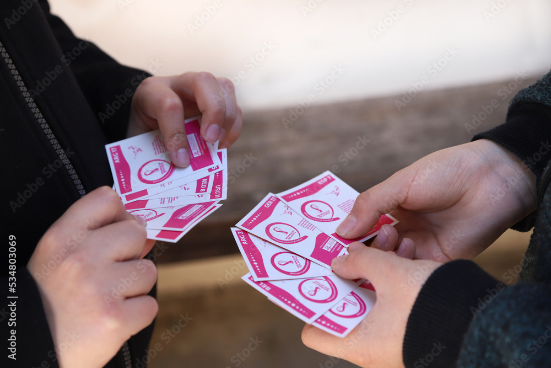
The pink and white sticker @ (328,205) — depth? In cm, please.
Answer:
34.0 cm from the camera.
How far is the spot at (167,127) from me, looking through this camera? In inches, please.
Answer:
Maybe 12.7 in.
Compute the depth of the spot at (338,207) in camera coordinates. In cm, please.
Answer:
Approximately 33.9 cm.
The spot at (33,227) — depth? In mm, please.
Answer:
It's roughly 259 mm from the lens.
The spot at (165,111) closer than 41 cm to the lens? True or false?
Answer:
true
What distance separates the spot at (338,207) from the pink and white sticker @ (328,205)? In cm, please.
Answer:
About 0.6 cm, straight-line.
